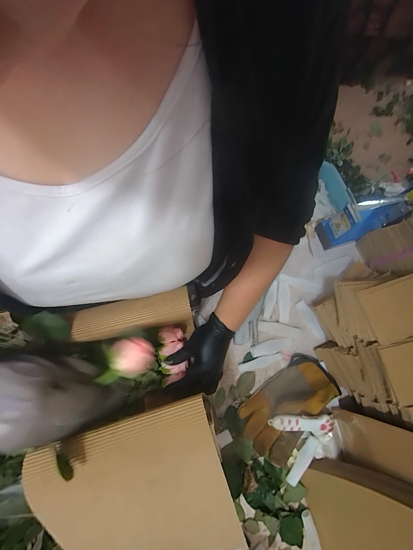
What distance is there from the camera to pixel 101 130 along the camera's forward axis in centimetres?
15.5

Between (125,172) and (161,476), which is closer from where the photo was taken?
(125,172)

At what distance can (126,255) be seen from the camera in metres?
0.197

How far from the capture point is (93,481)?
264 mm

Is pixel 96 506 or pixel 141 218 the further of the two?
pixel 96 506

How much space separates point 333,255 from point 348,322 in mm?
196

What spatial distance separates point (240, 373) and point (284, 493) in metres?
0.216

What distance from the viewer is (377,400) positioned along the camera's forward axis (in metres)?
0.388

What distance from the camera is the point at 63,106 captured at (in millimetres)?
148

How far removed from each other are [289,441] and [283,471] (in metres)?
0.064

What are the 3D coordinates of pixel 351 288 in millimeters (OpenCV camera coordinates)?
(240, 23, 388)

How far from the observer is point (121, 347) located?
25.7cm

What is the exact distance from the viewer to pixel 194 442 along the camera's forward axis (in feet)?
0.883

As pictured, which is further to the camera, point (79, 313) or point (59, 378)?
point (79, 313)

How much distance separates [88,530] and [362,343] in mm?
455

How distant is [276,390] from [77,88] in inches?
20.90

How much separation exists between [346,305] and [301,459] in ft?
0.941

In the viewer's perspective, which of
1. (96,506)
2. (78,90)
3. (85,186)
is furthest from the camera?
(96,506)

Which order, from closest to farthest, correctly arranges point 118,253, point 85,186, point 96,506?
point 85,186, point 118,253, point 96,506

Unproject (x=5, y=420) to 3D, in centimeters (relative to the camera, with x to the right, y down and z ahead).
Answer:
(-18.0, 13.1, 21.0)

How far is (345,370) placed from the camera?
0.433m

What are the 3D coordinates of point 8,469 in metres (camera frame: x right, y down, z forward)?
(-0.333, 0.326, 0.394)

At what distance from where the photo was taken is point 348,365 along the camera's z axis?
0.422 m
